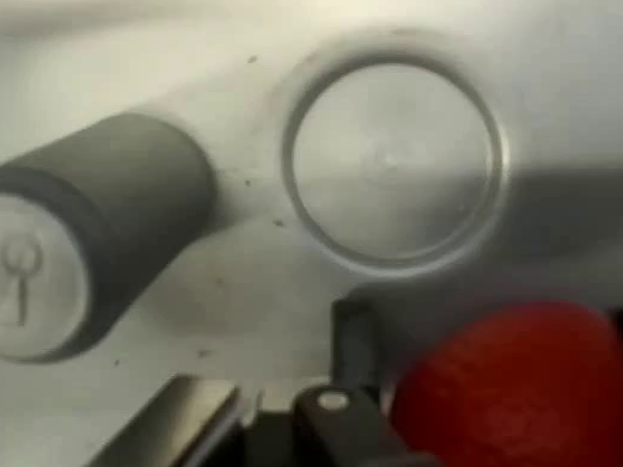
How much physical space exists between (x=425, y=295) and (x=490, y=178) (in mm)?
26

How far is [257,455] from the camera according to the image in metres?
0.119

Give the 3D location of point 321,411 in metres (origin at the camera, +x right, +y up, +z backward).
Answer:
(0.001, -0.025, -0.120)

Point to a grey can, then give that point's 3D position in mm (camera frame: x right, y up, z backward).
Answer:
(73,229), at (-31, 0, -119)

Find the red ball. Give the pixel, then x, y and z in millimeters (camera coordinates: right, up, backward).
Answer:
(537, 422), at (36, -30, -137)

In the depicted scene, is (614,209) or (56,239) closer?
(56,239)

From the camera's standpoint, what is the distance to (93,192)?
125mm

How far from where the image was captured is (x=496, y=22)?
15.8cm

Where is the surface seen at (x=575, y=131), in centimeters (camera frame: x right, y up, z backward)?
(4.9, 1.9, -16.0)

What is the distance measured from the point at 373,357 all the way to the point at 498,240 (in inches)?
1.64

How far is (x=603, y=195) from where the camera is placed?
16.2cm

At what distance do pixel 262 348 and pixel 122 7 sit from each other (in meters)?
0.072

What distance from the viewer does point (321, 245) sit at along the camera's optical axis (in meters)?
0.173

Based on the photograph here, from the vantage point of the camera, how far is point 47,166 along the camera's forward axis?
0.406ft

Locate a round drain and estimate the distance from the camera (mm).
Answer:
(394, 165), 167 mm

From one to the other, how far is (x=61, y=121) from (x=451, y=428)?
96 millimetres

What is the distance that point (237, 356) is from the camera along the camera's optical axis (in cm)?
18.1

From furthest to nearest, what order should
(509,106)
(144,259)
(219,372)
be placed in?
1. (219,372)
2. (509,106)
3. (144,259)

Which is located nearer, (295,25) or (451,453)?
(451,453)

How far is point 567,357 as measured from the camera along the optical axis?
0.474 feet
